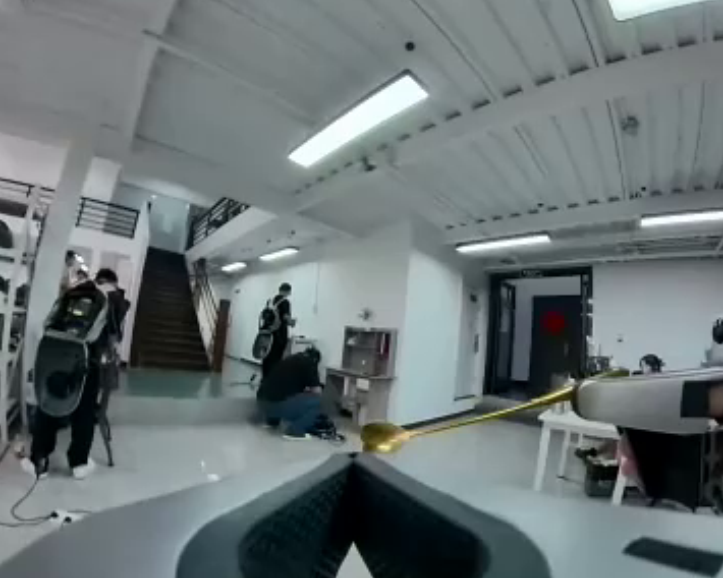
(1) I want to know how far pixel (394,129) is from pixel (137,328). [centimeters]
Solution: 470
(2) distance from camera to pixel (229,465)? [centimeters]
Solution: 214
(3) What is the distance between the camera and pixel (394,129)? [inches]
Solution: 97
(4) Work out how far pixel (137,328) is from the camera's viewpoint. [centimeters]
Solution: 424
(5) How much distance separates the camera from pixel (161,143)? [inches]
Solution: 107
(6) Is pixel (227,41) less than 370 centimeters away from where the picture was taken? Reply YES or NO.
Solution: YES
